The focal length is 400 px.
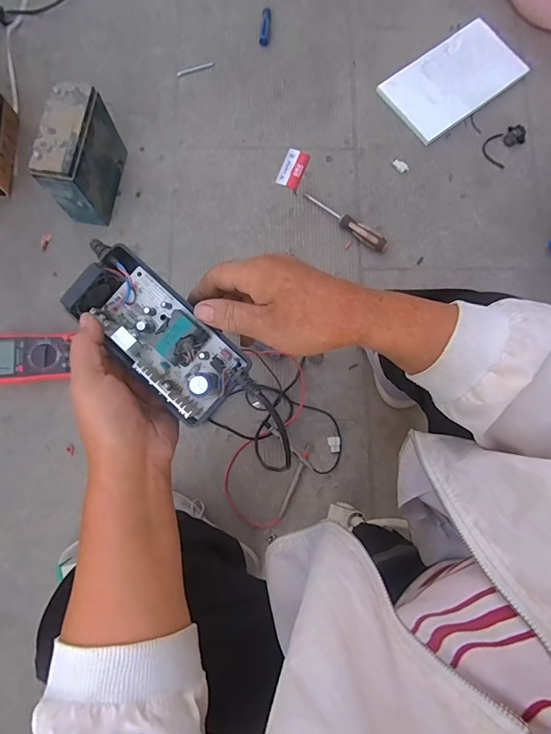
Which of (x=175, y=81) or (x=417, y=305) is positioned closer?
(x=417, y=305)

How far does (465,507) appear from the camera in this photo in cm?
28.8

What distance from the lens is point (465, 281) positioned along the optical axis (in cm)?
85.6

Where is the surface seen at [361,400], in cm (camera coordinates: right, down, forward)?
(17.0, 6.7, 80.0)

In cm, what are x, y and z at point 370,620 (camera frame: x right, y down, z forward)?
(5.7, 15.3, 24.5)

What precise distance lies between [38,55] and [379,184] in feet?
2.722

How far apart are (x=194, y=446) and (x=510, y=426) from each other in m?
0.592

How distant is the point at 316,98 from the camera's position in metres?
0.921

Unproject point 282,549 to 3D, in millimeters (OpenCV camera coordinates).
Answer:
(7, 192, 426)

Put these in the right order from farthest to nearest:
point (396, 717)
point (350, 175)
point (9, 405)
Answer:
1. point (350, 175)
2. point (9, 405)
3. point (396, 717)

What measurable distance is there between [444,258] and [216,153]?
543 mm

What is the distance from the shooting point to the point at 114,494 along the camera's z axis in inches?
10.46

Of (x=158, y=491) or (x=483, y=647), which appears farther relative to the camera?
(x=158, y=491)

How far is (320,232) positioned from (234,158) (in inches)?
9.92

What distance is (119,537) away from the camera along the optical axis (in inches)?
10.25

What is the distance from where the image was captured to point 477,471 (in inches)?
11.46

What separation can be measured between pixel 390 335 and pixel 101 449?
0.207 meters

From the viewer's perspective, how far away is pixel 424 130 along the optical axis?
2.949ft

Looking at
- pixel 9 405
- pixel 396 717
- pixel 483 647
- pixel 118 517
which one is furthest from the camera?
pixel 9 405

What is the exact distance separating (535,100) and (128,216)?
945 millimetres

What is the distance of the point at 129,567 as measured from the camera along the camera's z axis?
0.258 m

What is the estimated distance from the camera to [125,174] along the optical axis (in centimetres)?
87.7
